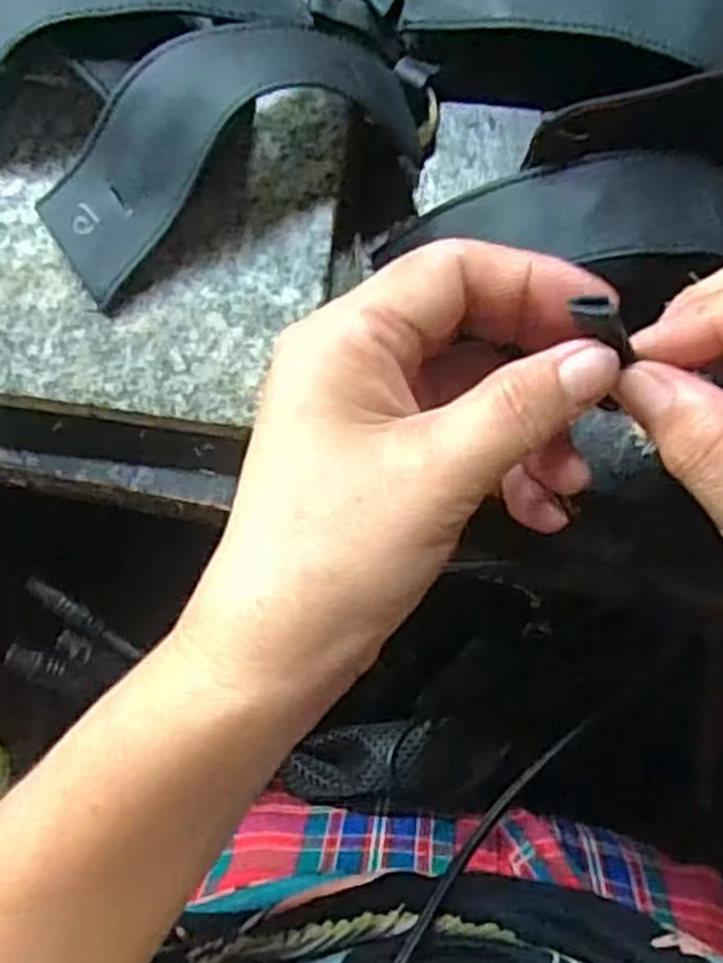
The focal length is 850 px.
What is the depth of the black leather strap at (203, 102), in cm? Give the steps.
Endpoints: (42, 221), (384, 63)
Real size: about 10.9 cm
Size in the image = sqrt((384 - 42)^2 + (221 - 63)^2) = 377 px
Distance = focal length * real size / size in the image = 850 * 10.9 / 377 = 24.6 cm
